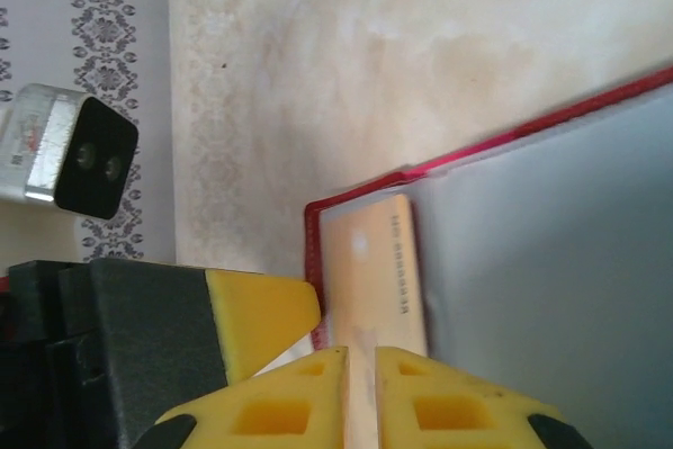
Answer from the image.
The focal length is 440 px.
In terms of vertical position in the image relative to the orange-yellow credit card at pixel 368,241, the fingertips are further down.
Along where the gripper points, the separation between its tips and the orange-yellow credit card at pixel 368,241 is 43 mm.
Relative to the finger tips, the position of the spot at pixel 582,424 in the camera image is lower.
